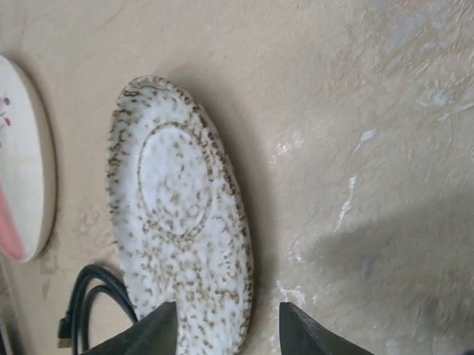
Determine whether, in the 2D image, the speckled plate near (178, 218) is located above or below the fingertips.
Above.

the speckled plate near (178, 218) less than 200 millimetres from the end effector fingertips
Yes.

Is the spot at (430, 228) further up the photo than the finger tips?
Yes.

